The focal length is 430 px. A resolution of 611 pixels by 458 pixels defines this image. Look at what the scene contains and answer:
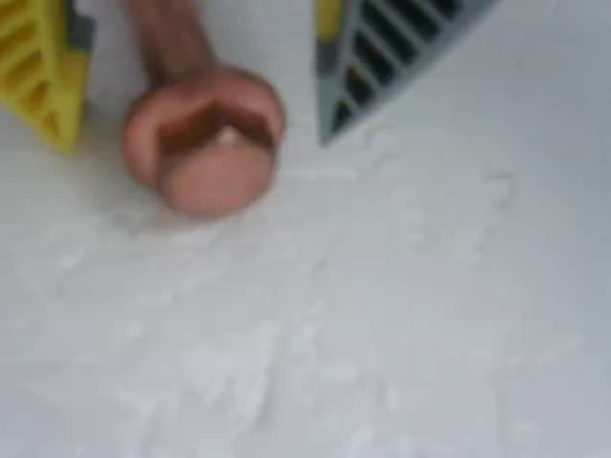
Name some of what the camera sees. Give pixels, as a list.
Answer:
- bolt (204,143)

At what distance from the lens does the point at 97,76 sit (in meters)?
0.119

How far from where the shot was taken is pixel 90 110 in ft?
0.405
